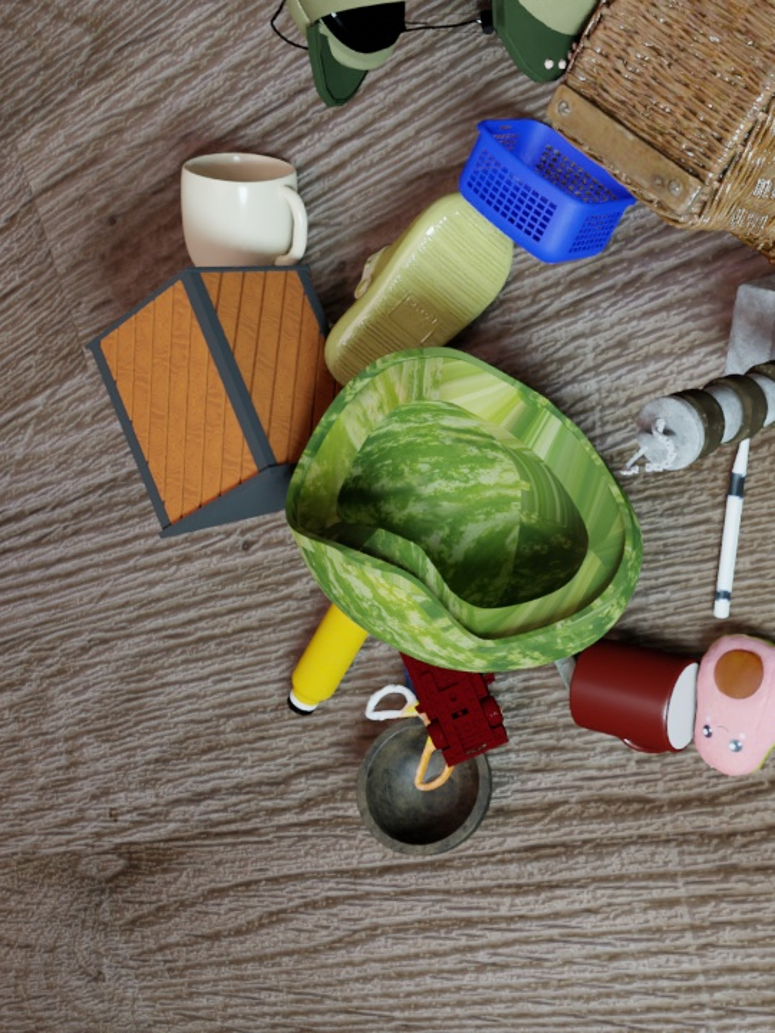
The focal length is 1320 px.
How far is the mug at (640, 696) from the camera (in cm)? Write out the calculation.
Edges: (569, 697), (696, 697)
True size across the line of sight ≈ 9.9 cm
Apparent size = 696 − 569 = 127 px
Distance from the camera = focal length × true size ÷ apparent size = 1320 × 9.9 ÷ 127 = 102.9 cm
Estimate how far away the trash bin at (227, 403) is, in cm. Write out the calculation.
Edges: (184, 270), (277, 511)
True size across the line of sight ≈ 21.4 cm
Apparent size = √((277 − 184)² + (511 − 270)²) = 258 px
Distance from the camera = focal length × true size ÷ apparent size = 1320 × 21.4 ÷ 258 = 109.5 cm
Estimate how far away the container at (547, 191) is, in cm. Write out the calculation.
Edges: (477, 125), (613, 232)
True size across the line of sight ≈ 12.8 cm
Apparent size = √((613 − 477)² + (232 − 125)²) = 173 px
Distance from the camera = focal length × true size ÷ apparent size = 1320 × 12.8 ÷ 173 = 97.7 cm
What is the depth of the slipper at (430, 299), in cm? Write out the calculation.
Edges: (329, 372), (497, 227)
True size across the line of sight ≈ 18.0 cm
Apparent size = √((497 − 329)² + (372 − 227)²) = 222 px
Distance from the camera = focal length × true size ÷ apparent size = 1320 × 18.0 ÷ 222 = 107.0 cm
